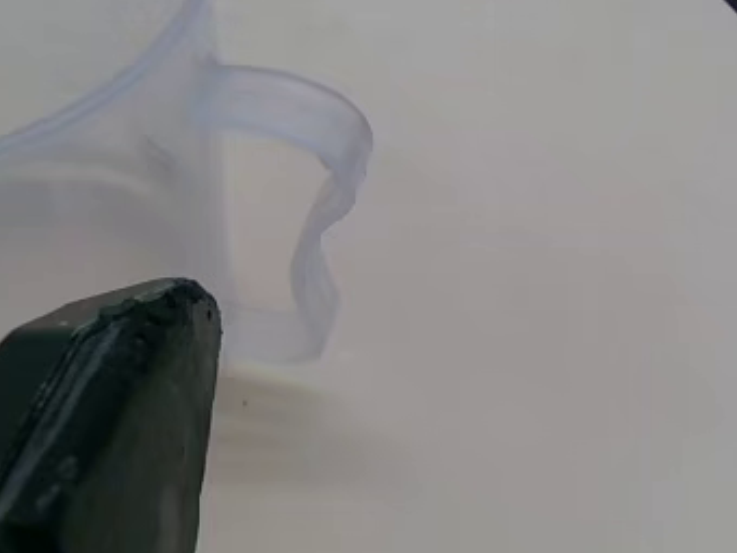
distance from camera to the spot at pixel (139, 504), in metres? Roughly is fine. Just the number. 0.07
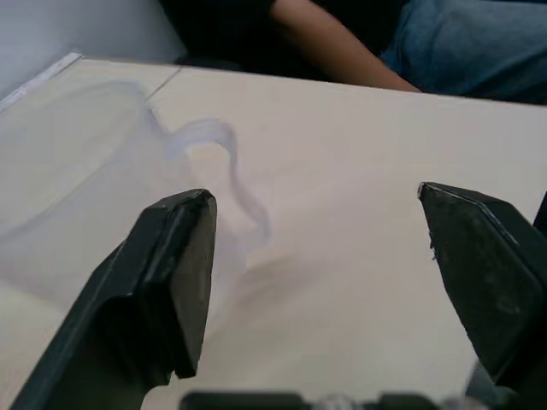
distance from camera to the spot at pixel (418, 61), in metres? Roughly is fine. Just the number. 0.59
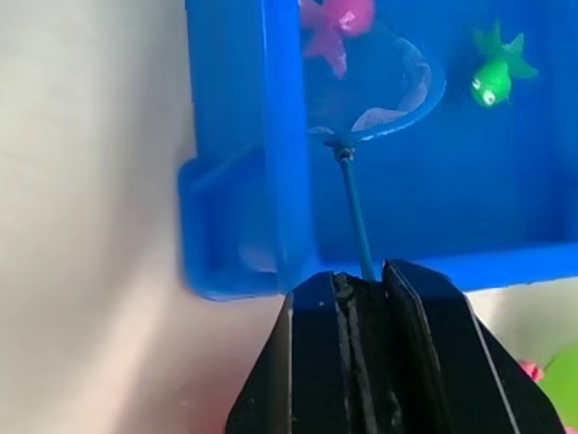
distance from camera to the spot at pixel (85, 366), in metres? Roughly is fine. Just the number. 0.18
